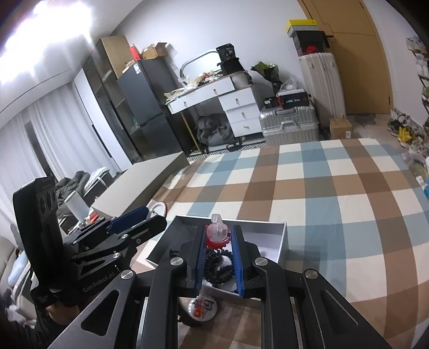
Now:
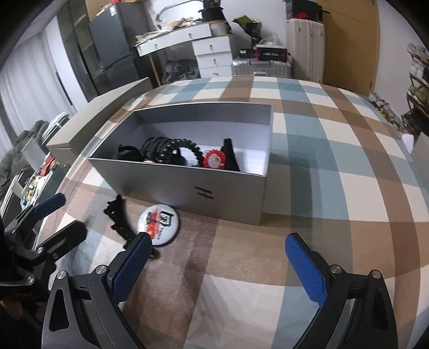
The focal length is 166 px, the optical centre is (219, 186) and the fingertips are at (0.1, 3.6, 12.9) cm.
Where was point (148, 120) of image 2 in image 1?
[190, 223]
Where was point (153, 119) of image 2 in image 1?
[194, 223]
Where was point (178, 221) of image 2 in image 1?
[217, 306]
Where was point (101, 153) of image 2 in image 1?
[155, 255]
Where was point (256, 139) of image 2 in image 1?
[275, 242]
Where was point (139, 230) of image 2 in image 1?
[189, 311]
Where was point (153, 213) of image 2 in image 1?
[199, 300]
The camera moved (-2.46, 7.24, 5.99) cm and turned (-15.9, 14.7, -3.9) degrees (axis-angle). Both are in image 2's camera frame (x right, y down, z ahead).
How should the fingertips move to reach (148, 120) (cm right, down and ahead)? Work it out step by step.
In image 1: (190, 223)
Lens distortion: too large to triangulate
Estimated depth: about 19.8 cm
Right of the camera: about -9.7 cm
Down from the camera: about -9.0 cm
From the fingertips = (right, down, depth) - fingertips = (-9.7, -9.0, 19.8) - (0.1, 3.6, 12.9) = (-9.8, -12.6, 6.9) cm
Would closing now pinch that exact spot? no
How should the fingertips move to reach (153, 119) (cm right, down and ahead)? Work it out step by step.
In image 1: (194, 223)
Lens distortion: too large to triangulate
Estimated depth: about 19.5 cm
Right of the camera: about -8.8 cm
Down from the camera: about -8.9 cm
From the fingertips = (right, down, depth) - fingertips = (-8.8, -8.9, 19.5) - (0.1, 3.6, 12.9) = (-8.9, -12.5, 6.6) cm
Would closing now pinch that exact spot? no
